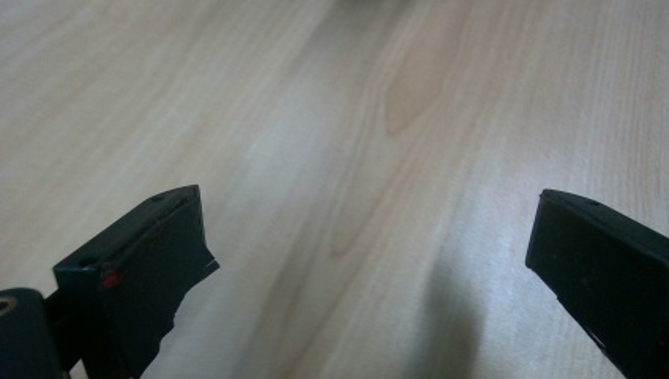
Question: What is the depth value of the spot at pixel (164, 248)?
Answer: 0.072m

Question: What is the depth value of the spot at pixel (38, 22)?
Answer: 0.188m

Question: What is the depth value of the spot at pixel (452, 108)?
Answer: 0.152m

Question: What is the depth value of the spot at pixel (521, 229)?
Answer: 0.127m

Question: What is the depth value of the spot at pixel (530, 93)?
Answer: 0.154m

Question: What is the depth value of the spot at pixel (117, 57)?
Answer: 0.174m

